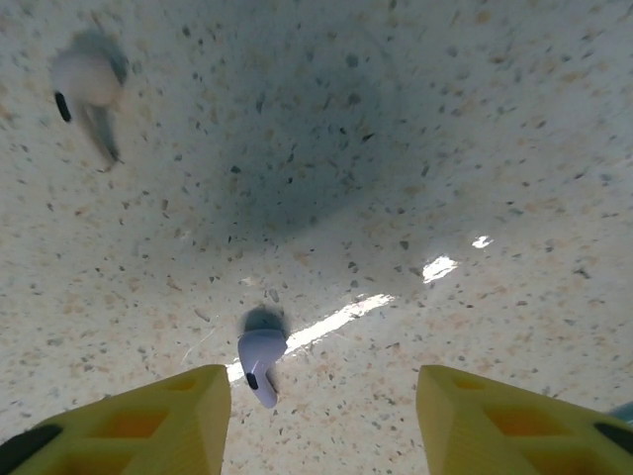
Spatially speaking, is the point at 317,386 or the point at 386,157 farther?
the point at 317,386

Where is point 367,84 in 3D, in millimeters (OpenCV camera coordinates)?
(14, -45, 110)

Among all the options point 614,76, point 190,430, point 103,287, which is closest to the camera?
point 190,430

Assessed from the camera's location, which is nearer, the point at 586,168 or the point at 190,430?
the point at 190,430

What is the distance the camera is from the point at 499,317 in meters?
0.131

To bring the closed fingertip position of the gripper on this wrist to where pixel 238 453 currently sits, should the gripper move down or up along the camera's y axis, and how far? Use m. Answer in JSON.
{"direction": "down", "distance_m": 0.049}

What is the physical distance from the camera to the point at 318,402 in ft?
0.468

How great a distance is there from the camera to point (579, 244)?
0.401ft

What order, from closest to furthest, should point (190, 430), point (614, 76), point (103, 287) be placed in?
1. point (190, 430)
2. point (614, 76)
3. point (103, 287)

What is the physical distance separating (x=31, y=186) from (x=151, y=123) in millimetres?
46

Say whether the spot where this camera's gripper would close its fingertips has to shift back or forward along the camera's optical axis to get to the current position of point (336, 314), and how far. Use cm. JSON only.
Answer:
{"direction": "forward", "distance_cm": 3.9}

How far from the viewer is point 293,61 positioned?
109mm

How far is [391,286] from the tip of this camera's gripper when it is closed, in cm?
4.7

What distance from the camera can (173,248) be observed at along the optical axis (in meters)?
0.127

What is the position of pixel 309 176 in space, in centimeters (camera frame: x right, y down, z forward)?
(-0.3, -2.0, 11.8)

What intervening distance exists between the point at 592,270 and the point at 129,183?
151 millimetres

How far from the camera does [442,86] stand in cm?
11.0

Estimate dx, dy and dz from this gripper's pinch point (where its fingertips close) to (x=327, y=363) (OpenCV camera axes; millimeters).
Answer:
(2, 9, 45)

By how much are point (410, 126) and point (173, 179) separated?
74mm

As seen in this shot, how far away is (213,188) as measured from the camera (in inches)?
4.73

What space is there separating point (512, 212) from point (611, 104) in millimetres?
40

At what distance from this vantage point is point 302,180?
119mm

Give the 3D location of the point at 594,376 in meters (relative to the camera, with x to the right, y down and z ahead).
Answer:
(0.099, 0.048, 0.137)

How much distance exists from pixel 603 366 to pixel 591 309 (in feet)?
0.079

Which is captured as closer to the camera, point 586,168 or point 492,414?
point 492,414

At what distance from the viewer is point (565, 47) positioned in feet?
0.347
